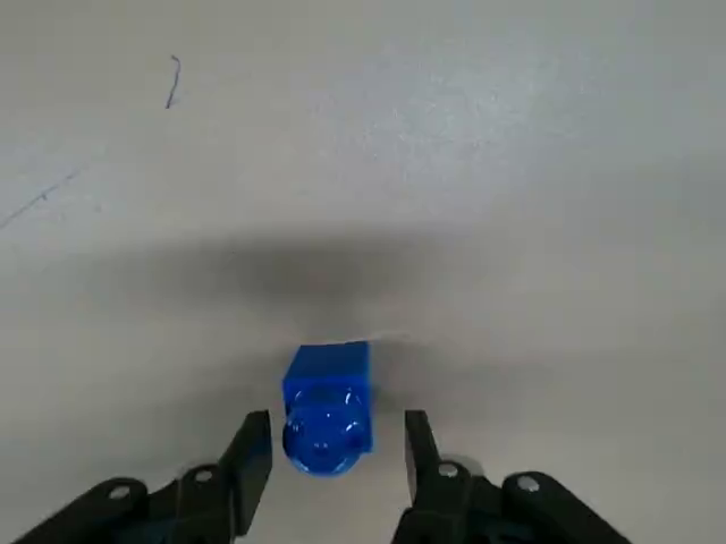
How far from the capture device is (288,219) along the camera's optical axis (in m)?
0.180

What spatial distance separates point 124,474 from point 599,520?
19.9 centimetres

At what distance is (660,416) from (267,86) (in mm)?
216

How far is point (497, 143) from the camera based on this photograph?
0.173 m

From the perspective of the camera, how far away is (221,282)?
0.185 m

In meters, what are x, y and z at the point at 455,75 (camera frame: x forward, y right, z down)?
(0.169, 0.035, -0.077)

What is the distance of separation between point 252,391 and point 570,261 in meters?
0.145

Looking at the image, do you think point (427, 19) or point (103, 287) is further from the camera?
point (103, 287)

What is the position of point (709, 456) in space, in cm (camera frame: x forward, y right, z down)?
(19.1, 15.1, 8.0)

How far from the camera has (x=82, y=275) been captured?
0.609ft

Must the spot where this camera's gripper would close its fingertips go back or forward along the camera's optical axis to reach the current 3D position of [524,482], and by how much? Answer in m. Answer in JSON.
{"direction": "back", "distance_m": 0.056}

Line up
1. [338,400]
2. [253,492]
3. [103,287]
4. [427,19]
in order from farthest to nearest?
[103,287]
[427,19]
[338,400]
[253,492]

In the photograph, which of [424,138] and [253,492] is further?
[424,138]

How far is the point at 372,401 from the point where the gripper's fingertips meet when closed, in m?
0.038

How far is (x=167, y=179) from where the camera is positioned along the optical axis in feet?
0.585

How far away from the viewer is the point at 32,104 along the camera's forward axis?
175 millimetres

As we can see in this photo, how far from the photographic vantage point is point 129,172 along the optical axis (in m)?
0.178

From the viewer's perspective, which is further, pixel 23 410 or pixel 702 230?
pixel 23 410

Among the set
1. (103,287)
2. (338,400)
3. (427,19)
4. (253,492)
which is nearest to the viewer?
(253,492)

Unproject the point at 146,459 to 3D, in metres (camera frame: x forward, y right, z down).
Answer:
(0.199, -0.099, 0.085)

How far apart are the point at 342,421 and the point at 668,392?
146mm

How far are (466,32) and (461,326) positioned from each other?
0.116 m

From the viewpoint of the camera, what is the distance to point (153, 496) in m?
0.107

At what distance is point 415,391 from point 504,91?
0.419ft

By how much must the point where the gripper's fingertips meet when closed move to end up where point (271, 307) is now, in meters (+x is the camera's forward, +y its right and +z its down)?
(0.030, -0.031, -0.040)

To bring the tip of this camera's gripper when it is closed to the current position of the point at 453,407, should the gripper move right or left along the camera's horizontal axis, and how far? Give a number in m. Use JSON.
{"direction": "right", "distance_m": 0.047}

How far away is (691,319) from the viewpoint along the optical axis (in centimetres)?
18.2
